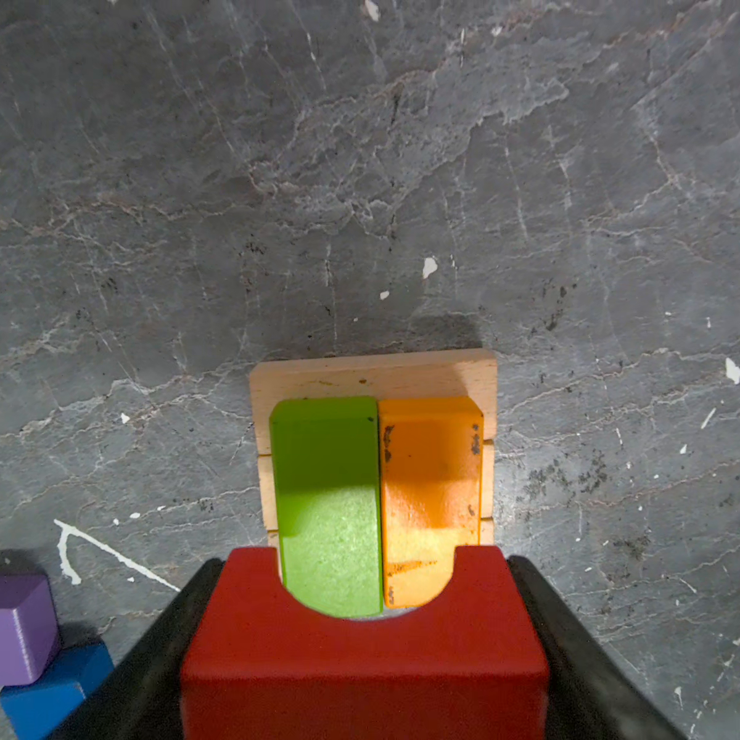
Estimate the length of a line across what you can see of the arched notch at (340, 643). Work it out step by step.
Physical size ≈ 5.9 cm
Opposite edges: (191, 643), (540, 643)
Apparent size = 540 - 191 = 349 px
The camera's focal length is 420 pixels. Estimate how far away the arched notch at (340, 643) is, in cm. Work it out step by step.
Depth = focal length · physical size / apparent size = 420 · 5.9 / 349 = 7.1 cm
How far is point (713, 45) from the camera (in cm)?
12.2
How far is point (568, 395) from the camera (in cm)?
14.3
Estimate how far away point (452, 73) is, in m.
0.12
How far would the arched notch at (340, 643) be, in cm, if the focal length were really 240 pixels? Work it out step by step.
Depth = focal length · physical size / apparent size = 240 · 5.9 / 349 = 4.1 cm
